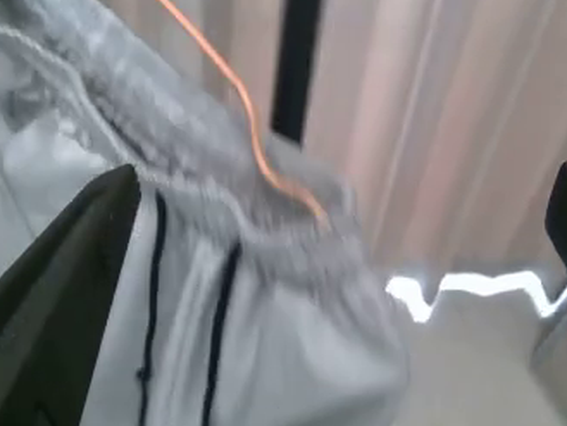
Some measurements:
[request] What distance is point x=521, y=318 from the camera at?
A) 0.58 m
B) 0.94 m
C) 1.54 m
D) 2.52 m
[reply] C) 1.54 m
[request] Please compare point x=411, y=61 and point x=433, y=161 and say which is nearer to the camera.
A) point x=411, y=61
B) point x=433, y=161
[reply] A) point x=411, y=61
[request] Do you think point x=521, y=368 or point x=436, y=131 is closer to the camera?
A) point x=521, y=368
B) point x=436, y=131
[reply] B) point x=436, y=131
